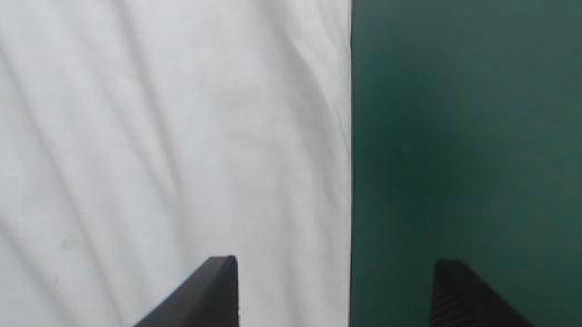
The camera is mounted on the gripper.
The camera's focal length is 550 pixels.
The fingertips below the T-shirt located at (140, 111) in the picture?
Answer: Yes.
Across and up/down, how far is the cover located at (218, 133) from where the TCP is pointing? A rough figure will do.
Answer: Lining the jaws up with the cover located at (218, 133) requires a translation of 5 centimetres left and 0 centimetres up.
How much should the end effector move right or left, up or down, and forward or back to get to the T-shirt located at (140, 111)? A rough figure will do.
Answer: The TCP reaches the T-shirt located at (140, 111) after a tool-frame translation of 8 centimetres left, 1 centimetre up and 11 centimetres forward.
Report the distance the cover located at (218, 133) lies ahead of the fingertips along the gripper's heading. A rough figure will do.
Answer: In the pointing direction, the distance still to close between the jaws and the cover located at (218, 133) is 11 centimetres.
